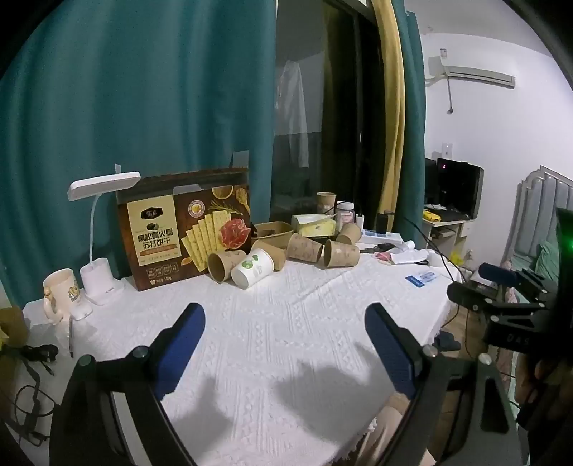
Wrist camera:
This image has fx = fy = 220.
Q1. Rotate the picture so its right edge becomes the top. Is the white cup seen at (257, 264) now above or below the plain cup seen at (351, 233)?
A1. below

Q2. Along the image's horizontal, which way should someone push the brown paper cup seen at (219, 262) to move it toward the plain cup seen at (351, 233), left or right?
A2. right

